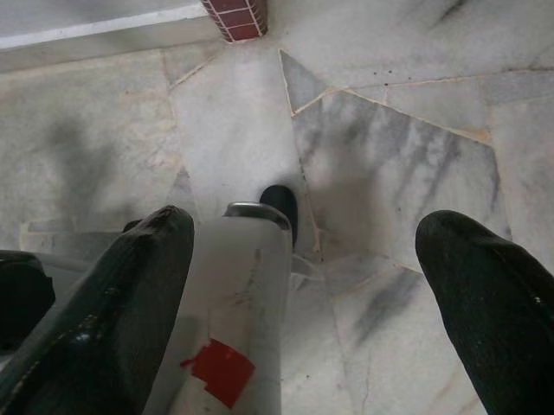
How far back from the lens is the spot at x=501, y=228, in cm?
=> 58 centimeters
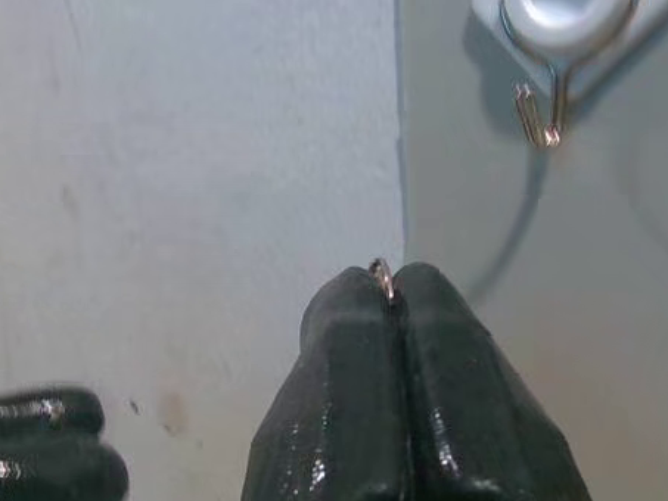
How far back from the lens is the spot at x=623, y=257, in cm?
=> 14 centimeters
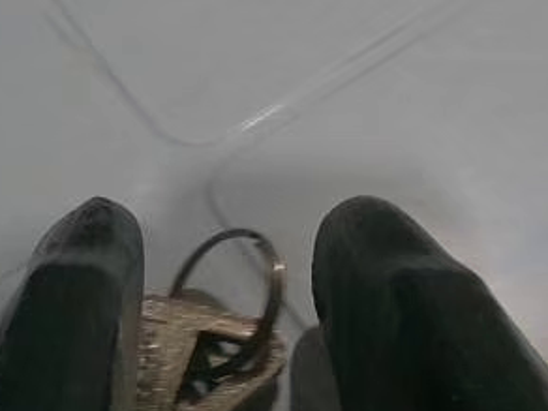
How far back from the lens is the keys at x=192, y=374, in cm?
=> 10 centimeters
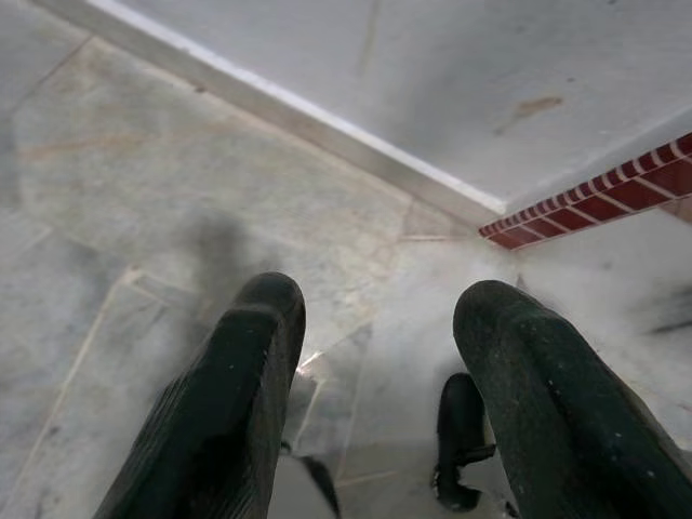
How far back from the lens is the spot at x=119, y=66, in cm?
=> 67 centimeters
